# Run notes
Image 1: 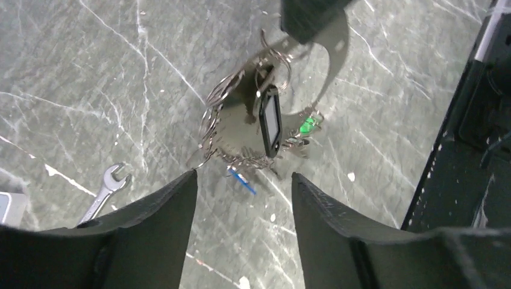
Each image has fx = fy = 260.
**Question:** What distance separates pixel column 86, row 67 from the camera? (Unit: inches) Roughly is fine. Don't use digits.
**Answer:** fifteen inches

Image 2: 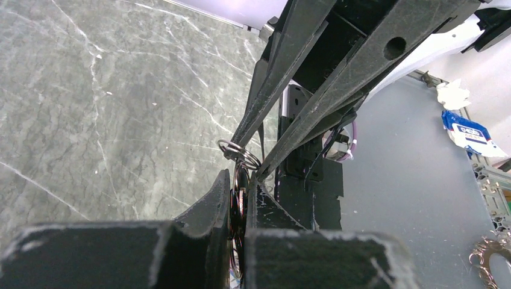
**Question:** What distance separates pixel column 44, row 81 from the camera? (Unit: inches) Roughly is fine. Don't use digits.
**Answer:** fifteen inches

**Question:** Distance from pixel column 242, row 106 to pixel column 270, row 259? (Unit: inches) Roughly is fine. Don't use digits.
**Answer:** eighteen inches

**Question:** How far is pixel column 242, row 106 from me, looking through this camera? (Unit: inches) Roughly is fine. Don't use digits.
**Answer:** nineteen inches

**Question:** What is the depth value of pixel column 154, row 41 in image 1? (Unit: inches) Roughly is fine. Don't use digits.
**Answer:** fifteen inches

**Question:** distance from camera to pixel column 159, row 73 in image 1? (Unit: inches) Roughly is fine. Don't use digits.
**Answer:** fifteen inches

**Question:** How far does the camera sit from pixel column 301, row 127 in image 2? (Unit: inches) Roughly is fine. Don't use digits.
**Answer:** five inches

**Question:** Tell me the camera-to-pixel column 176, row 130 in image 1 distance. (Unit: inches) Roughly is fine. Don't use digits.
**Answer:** fourteen inches

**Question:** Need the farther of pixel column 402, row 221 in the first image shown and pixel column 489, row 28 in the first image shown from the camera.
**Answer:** pixel column 489, row 28 in the first image shown

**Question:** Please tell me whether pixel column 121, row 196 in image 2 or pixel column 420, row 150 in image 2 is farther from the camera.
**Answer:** pixel column 420, row 150 in image 2

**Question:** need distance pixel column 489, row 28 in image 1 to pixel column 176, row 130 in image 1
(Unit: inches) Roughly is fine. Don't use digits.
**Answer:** seventeen inches

